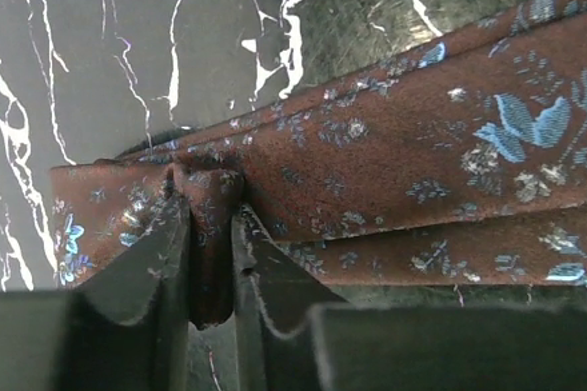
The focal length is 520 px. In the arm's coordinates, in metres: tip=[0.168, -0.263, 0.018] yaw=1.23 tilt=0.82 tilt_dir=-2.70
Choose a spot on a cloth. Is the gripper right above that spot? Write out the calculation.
Cloth: pixel (479, 156)
Where the gripper would land: (239, 201)
Gap right in the image ≈ 0.067 m
Gap up in the image ≈ 0.033 m
Image right, in the arm's axes = (cos(yaw), sin(yaw)) = (cos(1.23), sin(1.23)) = (0.334, 0.942)
Image up, in the arm's axes = (-sin(yaw), cos(yaw)) = (-0.942, 0.334)
Move = gap right · image right + gap up · image up = 0.067 · (0.334, 0.942) + 0.033 · (-0.942, 0.334) = (-0.009, 0.074) m
New position = tip + move = (0.168, -0.263) + (-0.009, 0.074) = (0.159, -0.189) m
Length of the move = √((-0.009)² + 0.074²) = 0.075 m
Lined up (within 0.02 m)? 0.075 ≥ 0.02, so no
